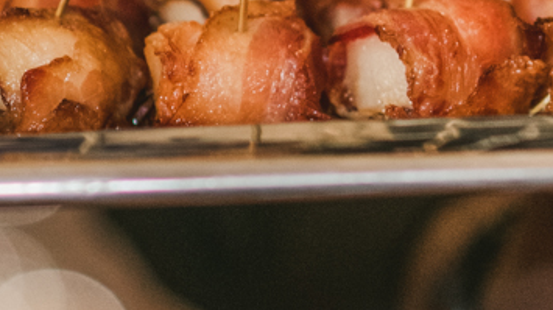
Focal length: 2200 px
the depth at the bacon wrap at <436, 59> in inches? roughly 14.0 in
